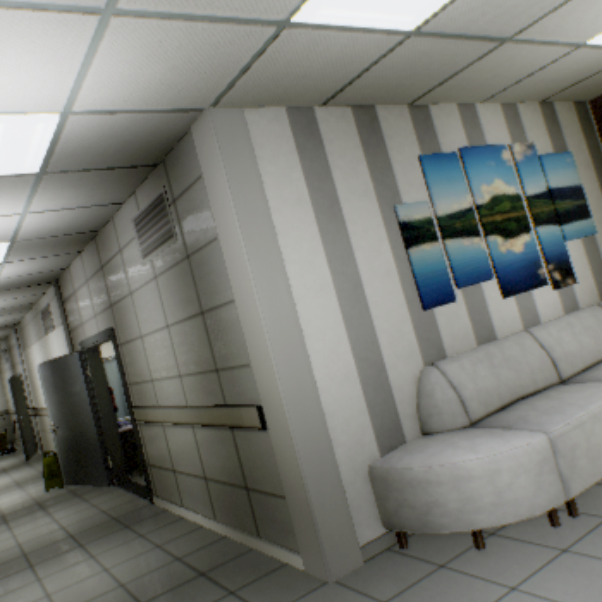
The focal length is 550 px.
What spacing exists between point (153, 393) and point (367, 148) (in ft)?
10.9

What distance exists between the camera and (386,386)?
4.27m

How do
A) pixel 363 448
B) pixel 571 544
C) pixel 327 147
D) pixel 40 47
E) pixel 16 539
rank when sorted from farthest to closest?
pixel 16 539
pixel 327 147
pixel 363 448
pixel 571 544
pixel 40 47

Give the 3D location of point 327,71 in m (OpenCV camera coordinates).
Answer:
(0.16, -1.57, 3.76)

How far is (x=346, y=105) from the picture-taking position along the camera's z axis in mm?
4559

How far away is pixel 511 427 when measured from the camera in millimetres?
4054

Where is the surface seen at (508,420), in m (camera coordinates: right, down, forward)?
(1.46, 0.85, 4.18)

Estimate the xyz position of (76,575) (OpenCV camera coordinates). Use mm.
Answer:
(-2014, 2440, 4765)

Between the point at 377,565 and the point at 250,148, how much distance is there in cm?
298

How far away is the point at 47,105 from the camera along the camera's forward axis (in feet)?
10.0

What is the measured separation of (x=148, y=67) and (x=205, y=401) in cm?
284

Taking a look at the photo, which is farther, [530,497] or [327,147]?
[327,147]

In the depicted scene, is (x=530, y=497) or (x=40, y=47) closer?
(x=40, y=47)

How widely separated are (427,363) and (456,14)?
2507 mm

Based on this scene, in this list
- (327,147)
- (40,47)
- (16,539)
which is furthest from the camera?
(16,539)

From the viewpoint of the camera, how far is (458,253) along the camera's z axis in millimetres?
4962

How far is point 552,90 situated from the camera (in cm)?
582

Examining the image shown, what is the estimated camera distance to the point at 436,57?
4.09 m

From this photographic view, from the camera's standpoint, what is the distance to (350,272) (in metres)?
4.27

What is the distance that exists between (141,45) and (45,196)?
2.33 m

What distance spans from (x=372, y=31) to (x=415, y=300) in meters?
2.09

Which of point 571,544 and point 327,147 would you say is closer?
point 571,544

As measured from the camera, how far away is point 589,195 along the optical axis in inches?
251
